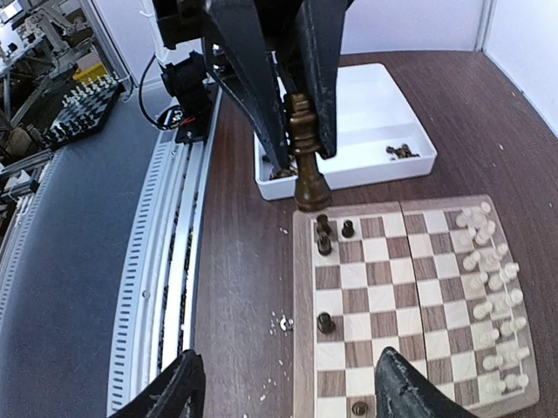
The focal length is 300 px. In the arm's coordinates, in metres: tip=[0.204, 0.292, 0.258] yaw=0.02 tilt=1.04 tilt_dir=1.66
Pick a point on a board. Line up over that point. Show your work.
Board: at (392, 286)
Where the gripper would land: (314, 382)
Error right in the image ≈ 0.094 m
Error up in the image ≈ 0.099 m
Image right, in the arm's axes = (cos(yaw), sin(yaw)) = (cos(0.02), sin(0.02)) = (1.000, 0.020)
Image up, in the arm's axes = (-sin(yaw), cos(yaw)) = (-0.020, 1.000)
Move = error right × image right + error up × image up = 0.094 × (1.000, 0.020) + 0.099 × (-0.020, 1.000) = (0.092, 0.101) m
Target = tip + move = (0.204, 0.292) + (0.092, 0.101) = (0.296, 0.393) m
Length of the move = √(0.092² + 0.101²) = 0.137 m
Lined up before moving (within 0.02 m)? 0.137 ≥ 0.02, so no
